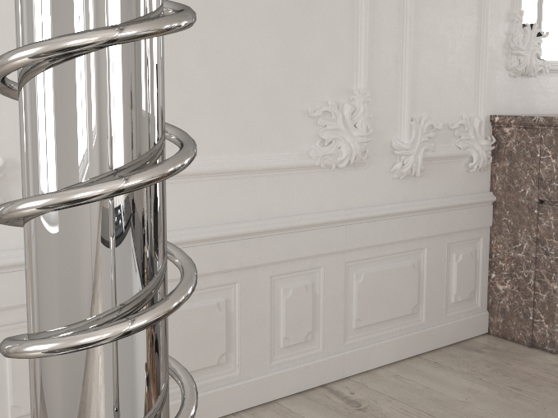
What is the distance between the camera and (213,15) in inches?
111

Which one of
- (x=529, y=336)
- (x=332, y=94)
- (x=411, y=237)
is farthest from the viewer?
(x=529, y=336)

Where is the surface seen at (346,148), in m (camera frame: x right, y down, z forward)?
(0.30, -0.27, 3.25)

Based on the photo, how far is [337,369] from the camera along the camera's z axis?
342 cm

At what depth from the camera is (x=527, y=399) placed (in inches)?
127

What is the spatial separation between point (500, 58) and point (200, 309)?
220 centimetres

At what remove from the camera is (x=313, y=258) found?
3268 mm

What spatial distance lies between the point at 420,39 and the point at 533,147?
0.85 m

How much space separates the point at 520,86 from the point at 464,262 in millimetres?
1062

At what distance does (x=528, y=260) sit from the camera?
3.86 metres

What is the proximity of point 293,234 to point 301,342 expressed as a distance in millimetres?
498

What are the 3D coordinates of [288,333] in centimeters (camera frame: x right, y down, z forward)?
(4, 55, 322)

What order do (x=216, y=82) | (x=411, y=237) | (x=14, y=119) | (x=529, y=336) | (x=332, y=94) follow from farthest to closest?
(x=529, y=336)
(x=411, y=237)
(x=332, y=94)
(x=216, y=82)
(x=14, y=119)

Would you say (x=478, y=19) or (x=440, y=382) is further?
(x=478, y=19)

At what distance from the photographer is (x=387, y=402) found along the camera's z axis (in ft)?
10.5

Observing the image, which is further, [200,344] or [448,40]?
[448,40]

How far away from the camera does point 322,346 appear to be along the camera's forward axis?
11.0 ft

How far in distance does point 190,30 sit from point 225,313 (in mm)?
1141

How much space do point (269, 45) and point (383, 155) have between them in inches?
32.9

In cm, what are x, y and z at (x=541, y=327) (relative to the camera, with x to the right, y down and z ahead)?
(139, 63, 384)

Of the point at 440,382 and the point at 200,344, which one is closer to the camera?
the point at 200,344

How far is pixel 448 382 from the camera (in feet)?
11.2

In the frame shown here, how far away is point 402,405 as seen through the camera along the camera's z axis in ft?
10.4
